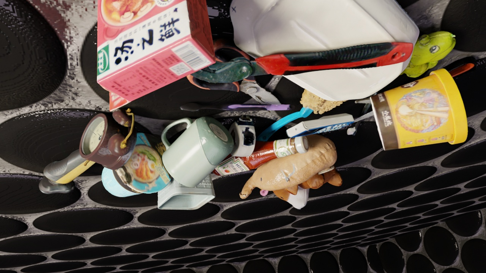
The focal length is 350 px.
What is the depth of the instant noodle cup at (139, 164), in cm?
64.9
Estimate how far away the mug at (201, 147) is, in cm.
60.7
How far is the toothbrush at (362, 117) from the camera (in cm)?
68.4
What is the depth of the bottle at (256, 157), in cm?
68.1
